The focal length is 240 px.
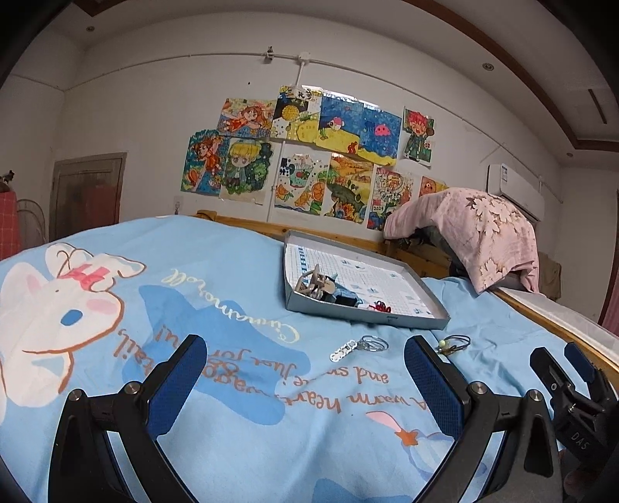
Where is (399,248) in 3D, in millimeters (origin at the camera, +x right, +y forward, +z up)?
(509, 1226, 118)

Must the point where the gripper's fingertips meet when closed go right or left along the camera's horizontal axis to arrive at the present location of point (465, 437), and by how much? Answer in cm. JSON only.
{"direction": "right", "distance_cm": 4.4}

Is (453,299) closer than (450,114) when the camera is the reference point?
Yes

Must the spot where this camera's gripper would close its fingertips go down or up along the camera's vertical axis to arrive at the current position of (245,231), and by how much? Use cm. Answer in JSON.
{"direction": "up", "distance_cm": 11.7}

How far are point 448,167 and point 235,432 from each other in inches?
67.73

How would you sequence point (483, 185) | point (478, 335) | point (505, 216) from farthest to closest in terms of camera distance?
point (483, 185) > point (505, 216) > point (478, 335)

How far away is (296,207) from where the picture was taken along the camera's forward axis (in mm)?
1279

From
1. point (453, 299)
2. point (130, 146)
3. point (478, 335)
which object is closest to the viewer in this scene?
point (478, 335)

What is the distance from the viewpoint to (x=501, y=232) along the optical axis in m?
0.582

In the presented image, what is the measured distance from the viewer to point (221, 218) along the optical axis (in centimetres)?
121.7

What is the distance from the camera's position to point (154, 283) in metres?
0.237

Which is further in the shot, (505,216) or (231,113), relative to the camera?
(231,113)

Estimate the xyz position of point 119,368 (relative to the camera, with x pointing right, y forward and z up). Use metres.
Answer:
(-0.148, 0.133, -0.078)

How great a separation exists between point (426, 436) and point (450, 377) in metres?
0.160

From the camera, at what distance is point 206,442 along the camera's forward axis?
0.380 ft

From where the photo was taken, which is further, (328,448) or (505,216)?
(505,216)

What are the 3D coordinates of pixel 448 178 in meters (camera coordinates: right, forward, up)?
(0.948, 1.304, 0.610)

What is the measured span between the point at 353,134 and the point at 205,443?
1.434 metres

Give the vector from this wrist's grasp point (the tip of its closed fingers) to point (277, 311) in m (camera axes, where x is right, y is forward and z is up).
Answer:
(-0.043, 0.219, -0.027)

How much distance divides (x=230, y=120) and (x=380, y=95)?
3.003 ft

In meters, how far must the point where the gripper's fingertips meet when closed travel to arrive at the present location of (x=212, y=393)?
0.101

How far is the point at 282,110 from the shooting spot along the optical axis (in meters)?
1.120

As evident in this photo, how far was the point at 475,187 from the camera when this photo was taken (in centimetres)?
133.8

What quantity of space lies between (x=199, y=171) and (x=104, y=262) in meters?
1.131

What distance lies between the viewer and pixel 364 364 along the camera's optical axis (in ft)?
0.903

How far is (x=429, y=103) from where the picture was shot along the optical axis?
1.152 m

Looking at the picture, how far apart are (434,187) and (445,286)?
3.313 feet
